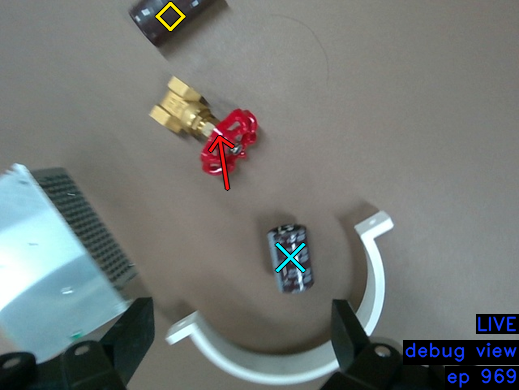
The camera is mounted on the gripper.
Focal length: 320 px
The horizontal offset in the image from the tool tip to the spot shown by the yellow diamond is 5.3 cm to the left.
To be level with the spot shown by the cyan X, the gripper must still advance 7.3 cm.
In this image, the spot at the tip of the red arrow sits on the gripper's left.
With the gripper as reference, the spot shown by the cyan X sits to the right.
